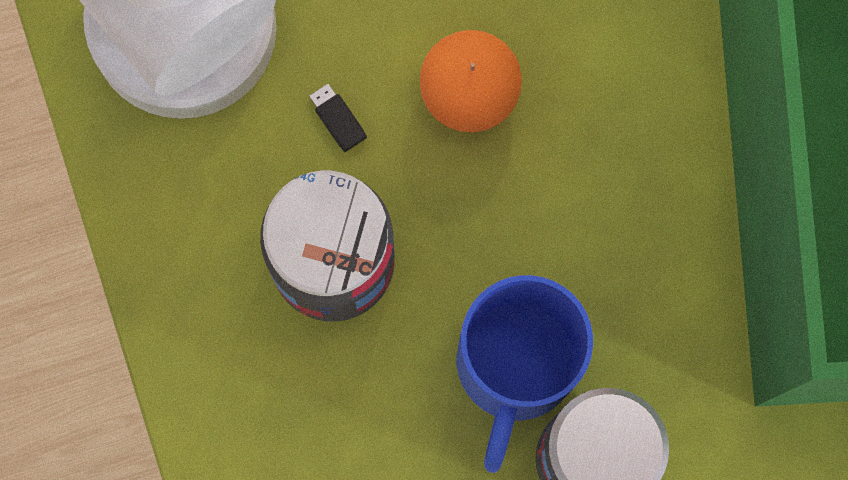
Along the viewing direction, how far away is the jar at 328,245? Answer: 106.7cm
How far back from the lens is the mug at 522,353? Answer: 116.4cm
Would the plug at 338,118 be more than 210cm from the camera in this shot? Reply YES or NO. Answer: NO
